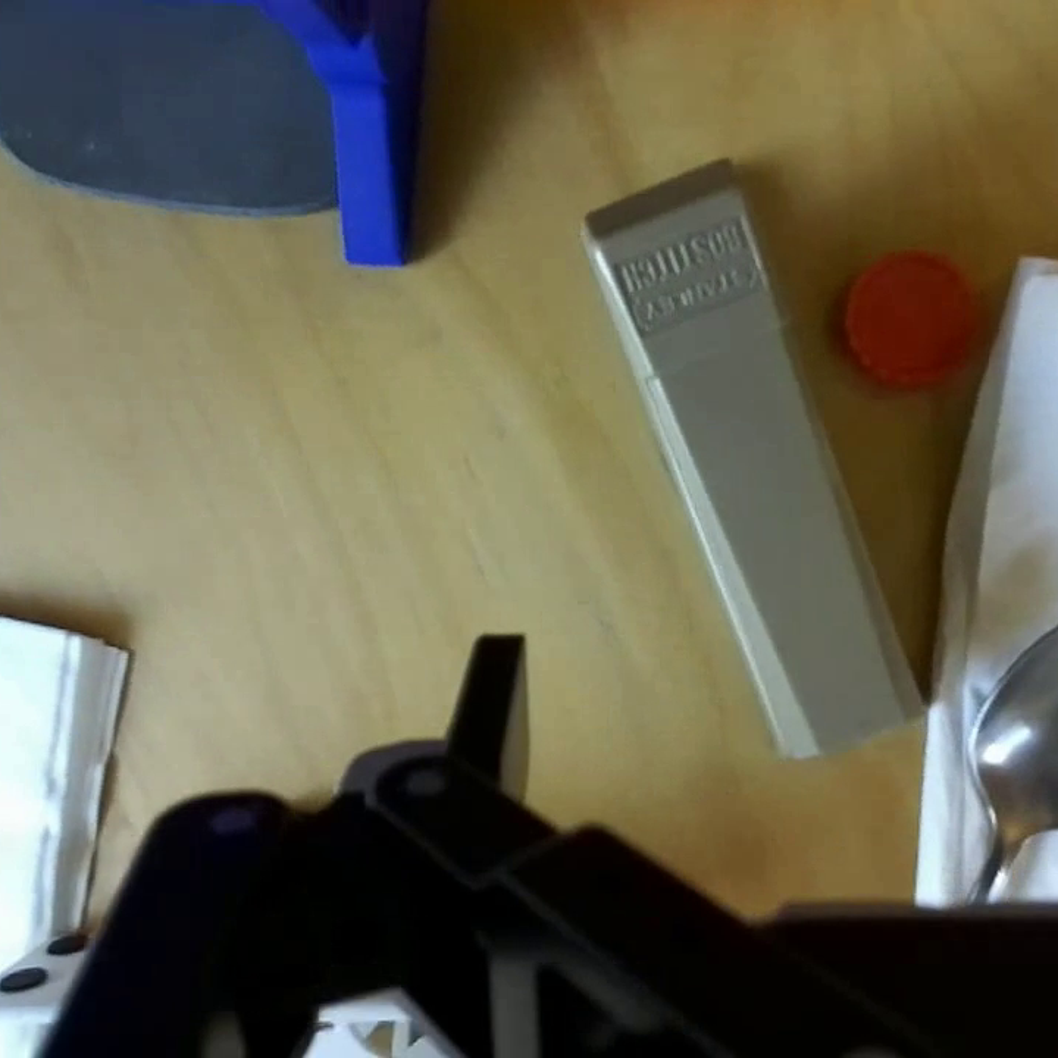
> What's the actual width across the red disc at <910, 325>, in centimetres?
Approximately 3.1 cm.
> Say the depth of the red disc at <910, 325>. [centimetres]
Approximately 25.5 cm.
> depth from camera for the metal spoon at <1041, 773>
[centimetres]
Approximately 24.5 cm.
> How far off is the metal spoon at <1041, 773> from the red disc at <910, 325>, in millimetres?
Approximately 108 mm.
